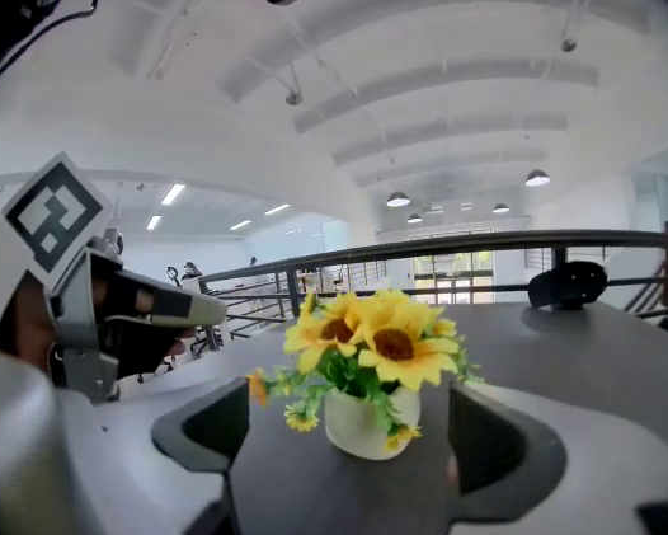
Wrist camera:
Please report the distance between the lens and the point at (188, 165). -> 1.80m
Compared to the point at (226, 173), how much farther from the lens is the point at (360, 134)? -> 1.42m
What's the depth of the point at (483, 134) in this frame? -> 3.09m
